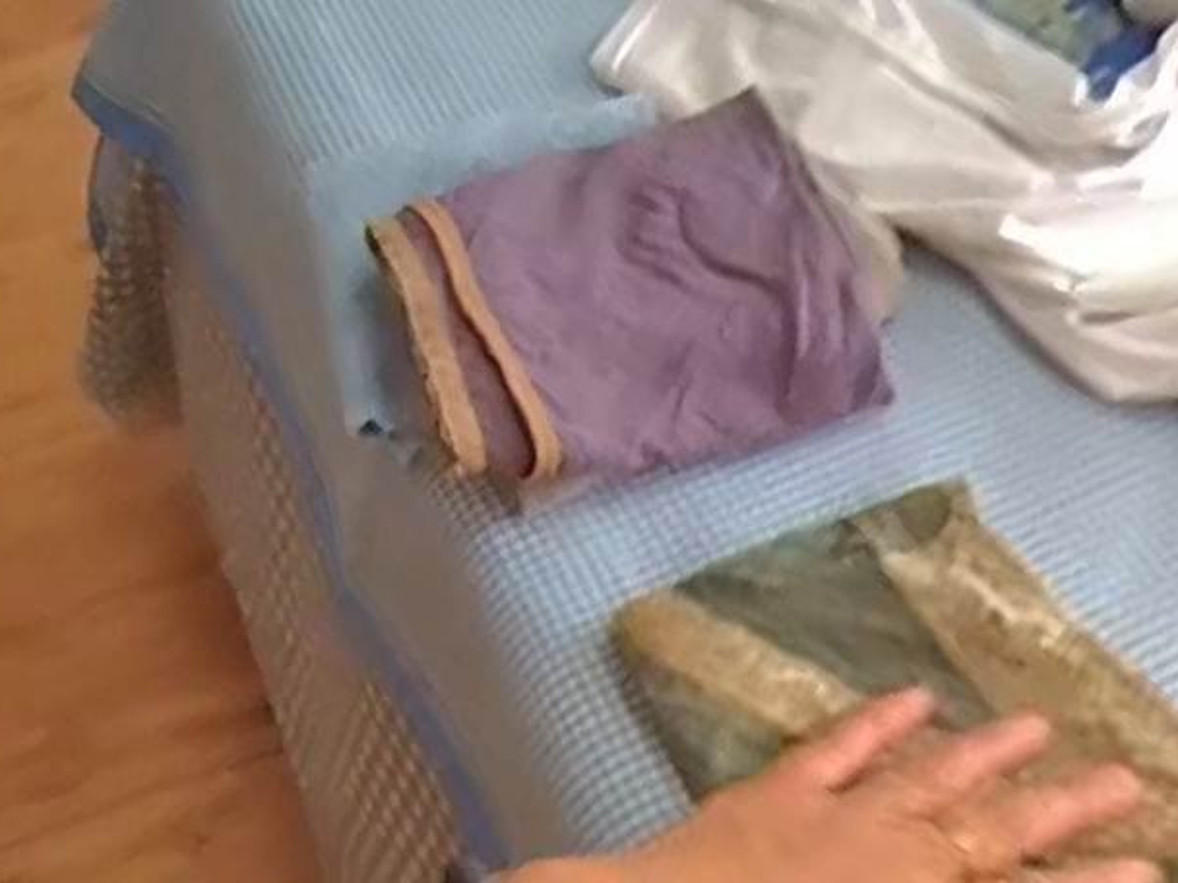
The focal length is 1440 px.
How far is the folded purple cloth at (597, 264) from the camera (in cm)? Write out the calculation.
Opposite edges: (421, 380), (844, 236)
Real size ≈ 16.1 cm
Size in the image = √((844 − 421)² + (380 − 236)²) = 447 px
Distance = focal length × real size / size in the image = 1440 × 16.1 / 447 = 51.9 cm
